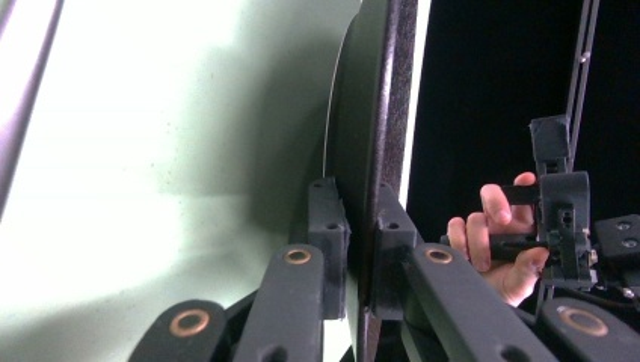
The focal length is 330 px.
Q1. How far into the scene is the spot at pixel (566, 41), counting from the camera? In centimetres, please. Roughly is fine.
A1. approx. 91 cm

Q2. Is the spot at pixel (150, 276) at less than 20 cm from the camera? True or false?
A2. true

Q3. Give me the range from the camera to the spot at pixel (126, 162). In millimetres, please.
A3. approx. 74 mm

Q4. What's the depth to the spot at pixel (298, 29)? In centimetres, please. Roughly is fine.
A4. approx. 14 cm

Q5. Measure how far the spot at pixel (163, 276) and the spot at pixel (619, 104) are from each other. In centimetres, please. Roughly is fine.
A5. approx. 128 cm

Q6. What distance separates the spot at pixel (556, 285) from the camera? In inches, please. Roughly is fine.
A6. approx. 9 in

